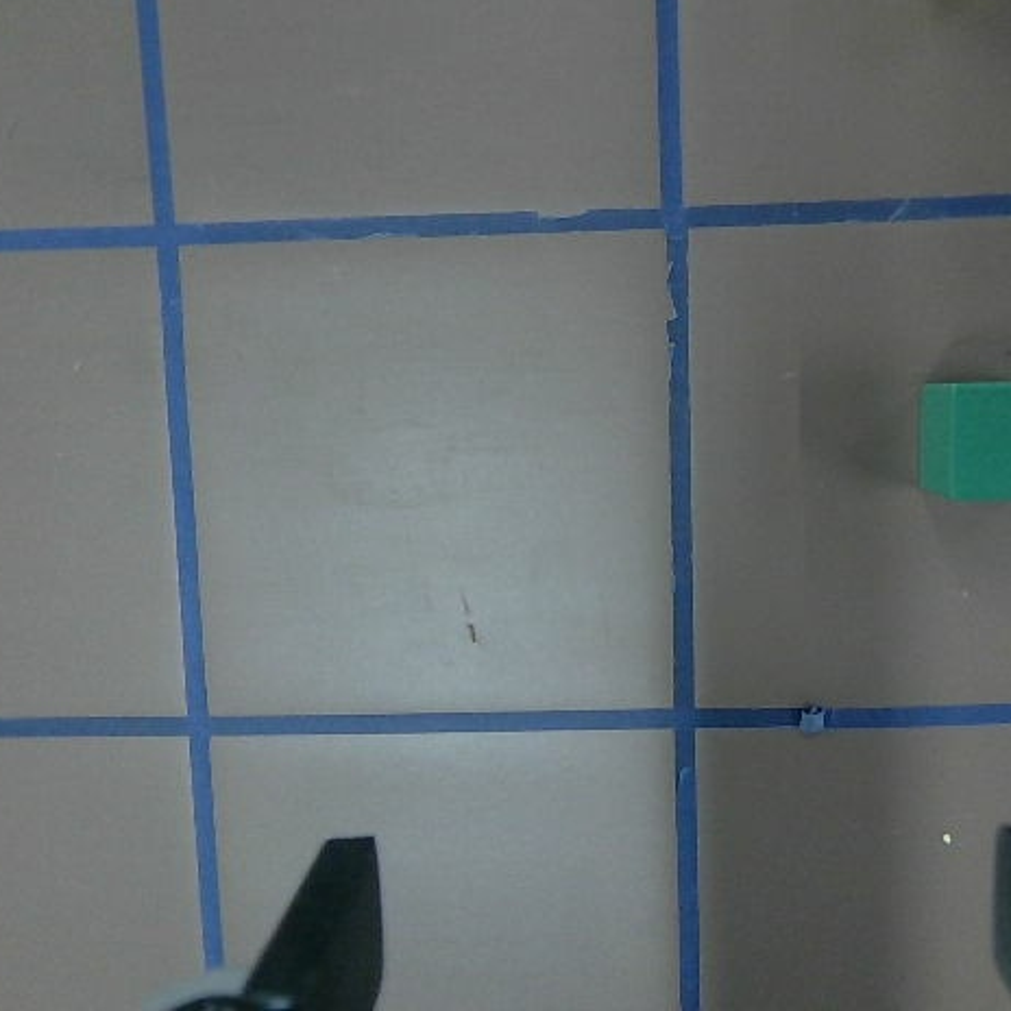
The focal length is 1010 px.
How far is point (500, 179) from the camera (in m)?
0.467
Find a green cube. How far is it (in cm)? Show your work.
Pixel: (994, 439)
Opposite edges: (994, 382), (994, 500)
Span in the image = 500 − 382 = 118 px
Real span ≈ 4.9 cm
Distance from the camera = focal length × real span / span in the image = 1010 × 4.9 / 118 = 41.9 cm
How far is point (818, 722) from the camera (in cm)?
48.9
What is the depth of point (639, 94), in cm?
46.1
